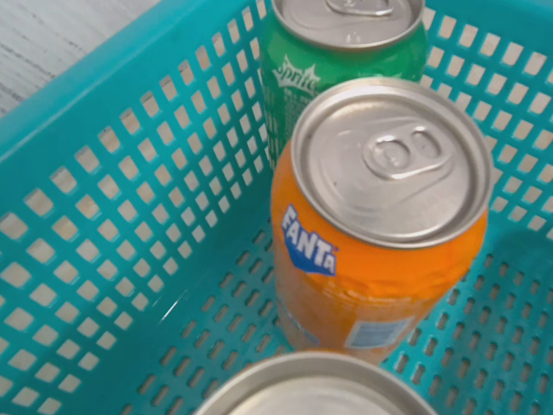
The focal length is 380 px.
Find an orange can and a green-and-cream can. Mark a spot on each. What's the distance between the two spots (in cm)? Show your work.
Orange can: pixel (384, 172), depth: about 9.3 cm
Green-and-cream can: pixel (346, 26), depth: about 12.9 cm
Offset across the image: about 5.1 cm
Depth offset = 12.9 - 9.3 = 3.6 cm
Distance = sqrt(offset across the image^2 + depth offset^2) = sqrt(5.1^2 + 3.6^2) = 6.2 cm
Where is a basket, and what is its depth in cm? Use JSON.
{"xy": [16, 328], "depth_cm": 14.0}
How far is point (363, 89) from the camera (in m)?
0.11
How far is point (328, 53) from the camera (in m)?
0.13
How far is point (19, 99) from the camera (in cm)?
21.2
